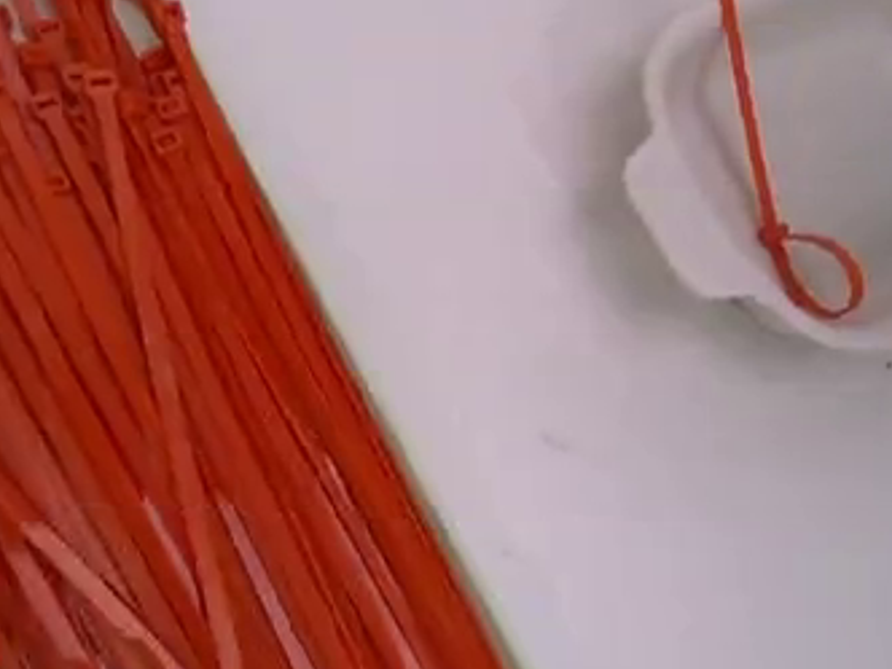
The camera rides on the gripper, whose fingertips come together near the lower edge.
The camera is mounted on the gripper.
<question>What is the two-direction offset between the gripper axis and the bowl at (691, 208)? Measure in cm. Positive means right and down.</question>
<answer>+7.3, +6.7</answer>
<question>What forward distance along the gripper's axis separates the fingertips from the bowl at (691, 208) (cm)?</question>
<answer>25.2</answer>
